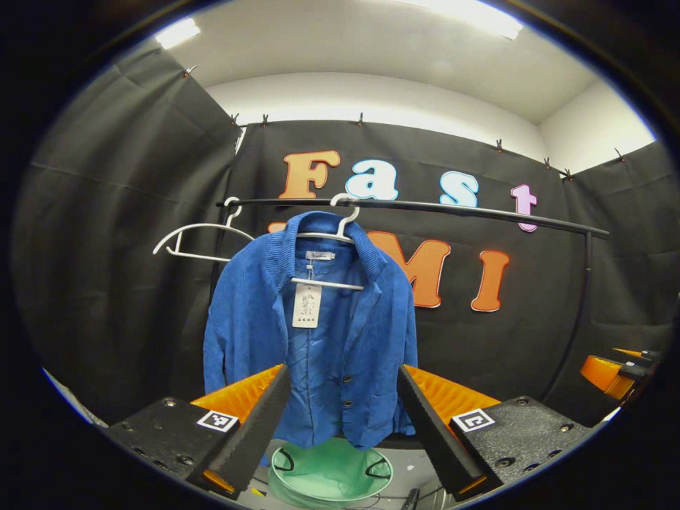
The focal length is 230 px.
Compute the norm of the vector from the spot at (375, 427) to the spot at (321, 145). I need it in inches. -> approximately 50.8 inches
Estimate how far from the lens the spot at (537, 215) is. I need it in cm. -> approximately 80.0 centimetres
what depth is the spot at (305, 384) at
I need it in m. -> approximately 0.419 metres
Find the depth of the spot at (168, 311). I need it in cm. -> approximately 76.9 centimetres
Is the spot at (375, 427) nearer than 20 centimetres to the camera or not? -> no
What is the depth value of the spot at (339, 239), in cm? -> approximately 43.6 centimetres
